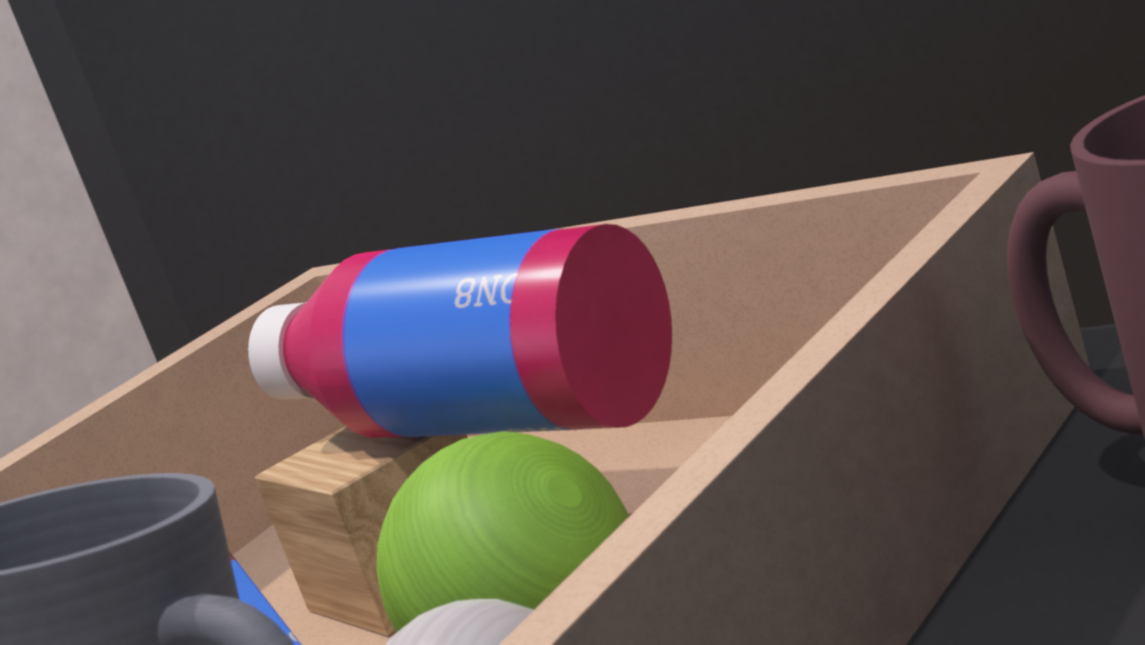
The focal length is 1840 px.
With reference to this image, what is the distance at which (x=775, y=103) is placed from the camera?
948 mm

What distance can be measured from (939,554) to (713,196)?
20.90 inches

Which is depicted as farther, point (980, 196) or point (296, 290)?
point (296, 290)

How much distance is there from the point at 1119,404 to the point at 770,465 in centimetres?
11.7

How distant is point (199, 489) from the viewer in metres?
0.38

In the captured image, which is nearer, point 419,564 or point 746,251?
point 419,564

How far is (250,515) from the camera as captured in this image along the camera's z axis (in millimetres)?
670

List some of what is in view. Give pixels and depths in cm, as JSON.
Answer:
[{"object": "bottle", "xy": [478, 336], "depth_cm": 50.1}]

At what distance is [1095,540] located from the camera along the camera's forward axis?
1.545 ft

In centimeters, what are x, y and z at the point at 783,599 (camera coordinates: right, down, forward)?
(4.7, 6.1, 40.8)

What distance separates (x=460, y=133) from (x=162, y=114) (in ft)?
0.71

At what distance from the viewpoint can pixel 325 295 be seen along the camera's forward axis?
54.0cm

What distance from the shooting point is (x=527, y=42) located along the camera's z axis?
1.00 m

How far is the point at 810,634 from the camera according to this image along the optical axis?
1.365 ft

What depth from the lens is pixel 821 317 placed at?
595 millimetres

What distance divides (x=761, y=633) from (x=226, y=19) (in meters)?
0.78

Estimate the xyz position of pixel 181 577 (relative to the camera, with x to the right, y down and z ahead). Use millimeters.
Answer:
(-75, 49, 352)

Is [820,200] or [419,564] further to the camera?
[820,200]
